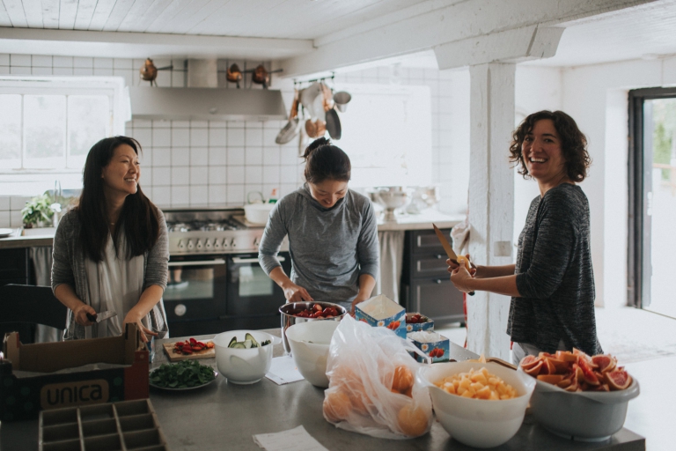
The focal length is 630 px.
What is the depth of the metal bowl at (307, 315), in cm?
204.3
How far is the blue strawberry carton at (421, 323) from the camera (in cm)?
201.0
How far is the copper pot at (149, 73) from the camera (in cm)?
455.5
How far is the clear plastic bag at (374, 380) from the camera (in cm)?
154.2
